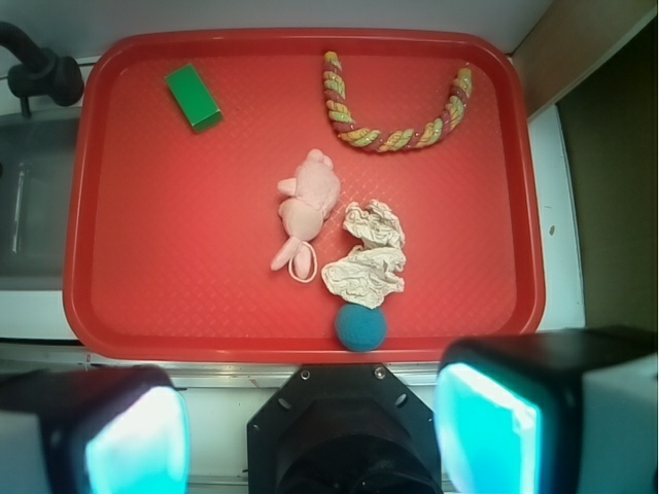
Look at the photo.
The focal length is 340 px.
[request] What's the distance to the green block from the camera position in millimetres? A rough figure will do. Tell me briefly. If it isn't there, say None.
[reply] Close to 297 millimeters.
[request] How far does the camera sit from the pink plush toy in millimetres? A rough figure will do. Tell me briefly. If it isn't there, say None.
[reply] About 267 millimeters from the camera.
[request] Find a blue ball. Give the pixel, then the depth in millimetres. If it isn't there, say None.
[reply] 360,328, 255 millimeters
